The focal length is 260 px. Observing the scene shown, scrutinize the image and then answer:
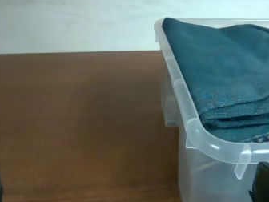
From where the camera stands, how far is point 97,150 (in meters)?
0.347

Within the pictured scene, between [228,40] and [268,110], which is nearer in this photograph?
[268,110]

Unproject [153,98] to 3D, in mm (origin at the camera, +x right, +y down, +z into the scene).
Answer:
(32, -5, 454)

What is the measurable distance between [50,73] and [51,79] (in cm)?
2.1

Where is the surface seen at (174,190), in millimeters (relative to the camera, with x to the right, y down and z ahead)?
(45, 100, 299)

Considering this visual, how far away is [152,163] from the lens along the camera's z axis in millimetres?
331

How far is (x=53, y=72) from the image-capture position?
52.7 cm

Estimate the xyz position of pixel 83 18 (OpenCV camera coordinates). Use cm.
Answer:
(-11.7, -18.8, 58.3)

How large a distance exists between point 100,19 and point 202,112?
438 mm

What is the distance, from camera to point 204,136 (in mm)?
172

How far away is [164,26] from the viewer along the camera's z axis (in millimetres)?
346

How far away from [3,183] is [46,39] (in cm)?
39.0

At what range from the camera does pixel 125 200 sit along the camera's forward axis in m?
0.285

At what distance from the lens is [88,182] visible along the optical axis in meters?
0.304

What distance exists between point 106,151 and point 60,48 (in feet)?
1.180

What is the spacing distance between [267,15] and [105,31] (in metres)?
0.390

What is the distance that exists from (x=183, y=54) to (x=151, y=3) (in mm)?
326

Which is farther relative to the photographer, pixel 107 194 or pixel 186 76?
pixel 107 194

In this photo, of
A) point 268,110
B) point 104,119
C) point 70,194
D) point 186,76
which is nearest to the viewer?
point 268,110

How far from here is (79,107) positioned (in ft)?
1.397

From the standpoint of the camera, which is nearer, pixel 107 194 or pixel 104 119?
pixel 107 194

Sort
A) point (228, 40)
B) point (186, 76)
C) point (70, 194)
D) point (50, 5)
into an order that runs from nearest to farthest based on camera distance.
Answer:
point (186, 76), point (70, 194), point (228, 40), point (50, 5)

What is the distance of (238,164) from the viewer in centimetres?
16.8
